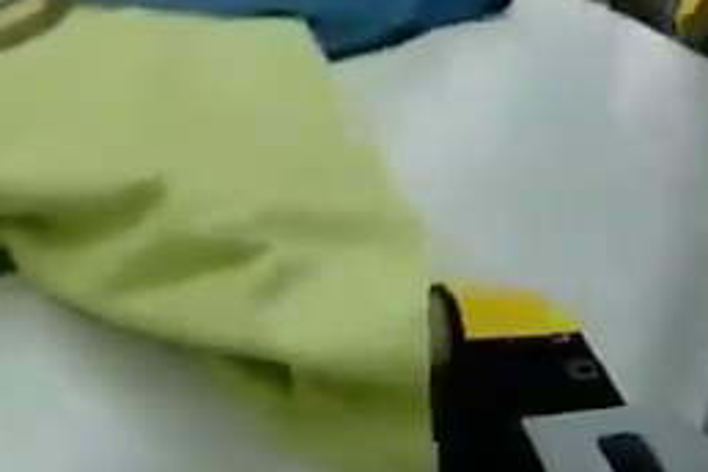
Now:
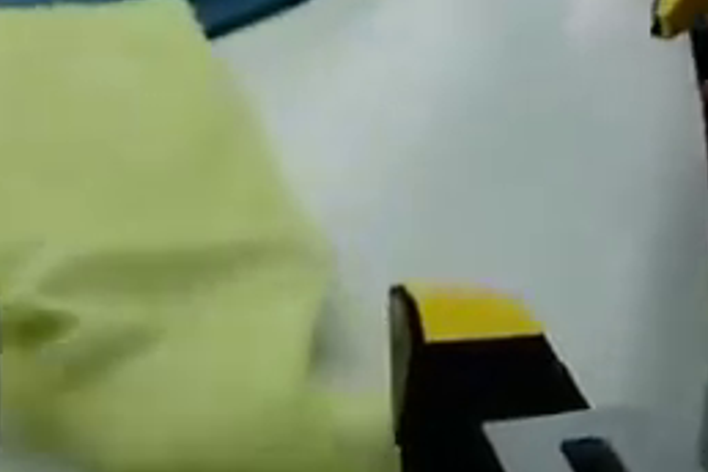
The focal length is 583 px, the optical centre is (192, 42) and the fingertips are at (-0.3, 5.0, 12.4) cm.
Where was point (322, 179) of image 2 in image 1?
[416, 182]
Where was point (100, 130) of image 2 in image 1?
[240, 122]
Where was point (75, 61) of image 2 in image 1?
[210, 64]
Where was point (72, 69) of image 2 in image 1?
[207, 70]
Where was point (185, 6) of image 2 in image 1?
[306, 31]
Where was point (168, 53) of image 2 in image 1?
[294, 68]
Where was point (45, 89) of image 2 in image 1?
[187, 83]
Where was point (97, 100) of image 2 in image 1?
[235, 98]
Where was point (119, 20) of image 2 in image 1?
[249, 34]
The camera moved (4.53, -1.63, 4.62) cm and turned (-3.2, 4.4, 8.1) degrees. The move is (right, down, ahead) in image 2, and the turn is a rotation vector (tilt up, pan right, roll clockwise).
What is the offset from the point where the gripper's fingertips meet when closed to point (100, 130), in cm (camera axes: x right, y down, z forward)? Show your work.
Same point in image 1: (240, 122)
Lens distortion: small
Without the rotation = (240, 122) rotated by (3.2, -4.4, -8.1) degrees = (204, 85)
Shift in x = 204 - 100 = 104 px
Pixels from centre = 204 - 192 = 12 px
Depth = (focal length * move right - pixels from centre * move ahead) / shift = (583 * 4.53 - 12 * 4.62) / 104 = (2640.99 - 55.44) / 104 = 2585.55 / 104 = 24.9 cm
Right of the camera = (x - centre x) * depth / focal length = (100 - 192) * 24.9 / 583 = -3.9 cm
Down from the camera = (y - centre y) * depth / focal length = (130 - 42) * 24.9 / 583 = 3.8 cm
From the fingertips = (right, down, depth) - fingertips = (-3.9, 3.8, 24.9) - (-0.3, 5.0, 12.4) = (-3.6, -1.2, 12.5) cm
Is that point where the fingertips would close? no
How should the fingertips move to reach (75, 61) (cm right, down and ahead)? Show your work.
Same point in image 1: (210, 64)
Lens distortion: small
Without the rotation = (210, 64) rotated by (3.2, -4.4, -8.1) degrees = (166, 32)
Shift in x = 166 - 75 = 91 px
Pixels from centre = 166 - 192 = -26 px
Depth = (focal length * move right - pixels from centre * move ahead) / shift = (583 * 4.53 - (-26) * 4.62) / 91 = (2640.99 - (-120.12)) / 91 = 2761.11 / 91 = 30.3 cm
Right of the camera = (x - centre x) * depth / focal length = (75 - 192) * 30.3 / 583 = -6.1 cm
Down from the camera = (y - centre y) * depth / focal length = (61 - 42) * 30.3 / 583 = 1.0 cm
From the fingertips = (right, down, depth) - fingertips = (-6.1, 1.0, 30.3) - (-0.3, 5.0, 12.4) = (-5.8, -4.0, 17.9) cm
Is that point where the fingertips would close? no
